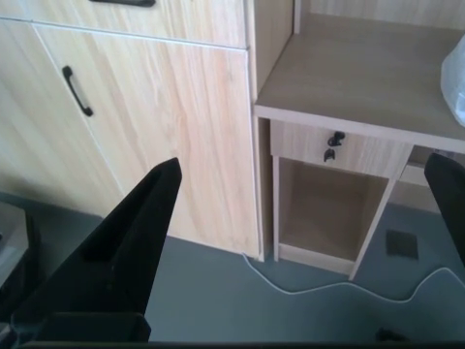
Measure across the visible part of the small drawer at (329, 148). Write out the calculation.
Real size ~ 29.0 cm
Opposite edges: (271, 138), (406, 162)
Size in pixels = sqrt((406 - 271)**2 + (162 - 138)**2) = 137 px
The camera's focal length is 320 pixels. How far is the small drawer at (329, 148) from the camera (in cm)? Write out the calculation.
Distance from the camera = focal length * real size / size in pixels = 320 * 29.0 / 137 = 67.7 cm
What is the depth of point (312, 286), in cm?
109.5
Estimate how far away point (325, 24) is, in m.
0.868
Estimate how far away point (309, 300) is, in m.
1.067
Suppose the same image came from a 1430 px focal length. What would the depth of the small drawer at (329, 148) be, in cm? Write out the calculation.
Distance from the camera = focal length * real size / size in pixels = 1430 * 29.0 / 137 = 302.7 cm
